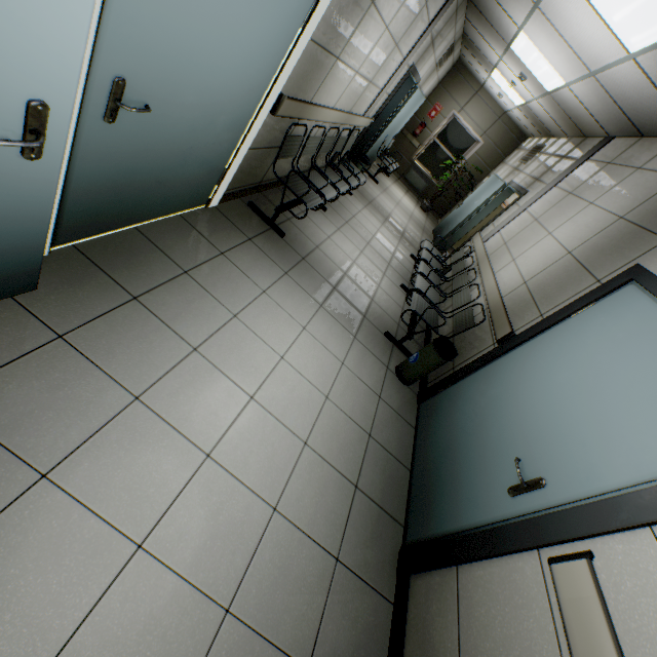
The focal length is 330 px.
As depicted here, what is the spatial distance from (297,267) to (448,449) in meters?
2.34

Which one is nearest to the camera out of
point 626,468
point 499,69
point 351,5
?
point 626,468

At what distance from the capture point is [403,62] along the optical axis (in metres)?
4.95

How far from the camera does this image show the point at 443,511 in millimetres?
2256

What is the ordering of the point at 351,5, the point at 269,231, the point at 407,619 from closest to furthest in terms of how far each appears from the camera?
1. the point at 407,619
2. the point at 351,5
3. the point at 269,231

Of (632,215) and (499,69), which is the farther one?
(499,69)

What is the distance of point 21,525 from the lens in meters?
1.26

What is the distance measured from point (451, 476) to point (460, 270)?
12.6 ft

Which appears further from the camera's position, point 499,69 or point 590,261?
point 499,69

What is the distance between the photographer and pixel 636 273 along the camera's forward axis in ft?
7.97

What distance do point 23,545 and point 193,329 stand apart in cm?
135

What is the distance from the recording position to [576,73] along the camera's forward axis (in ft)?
13.5

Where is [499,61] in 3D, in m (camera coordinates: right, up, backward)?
(3.33, 5.22, -6.41)

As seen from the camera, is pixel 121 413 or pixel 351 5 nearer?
pixel 121 413

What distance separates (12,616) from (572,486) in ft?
8.02

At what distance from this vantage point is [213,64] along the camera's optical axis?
1.88 meters

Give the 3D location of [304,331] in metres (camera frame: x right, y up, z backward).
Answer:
(-0.23, -0.02, -3.07)

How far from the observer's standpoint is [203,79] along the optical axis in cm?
191

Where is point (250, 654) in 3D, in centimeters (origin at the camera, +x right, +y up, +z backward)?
(-35, -146, -147)

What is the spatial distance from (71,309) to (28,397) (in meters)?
0.55

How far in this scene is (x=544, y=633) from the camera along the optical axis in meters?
1.40

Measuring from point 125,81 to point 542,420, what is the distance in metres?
2.99

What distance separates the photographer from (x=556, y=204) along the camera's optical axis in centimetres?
455
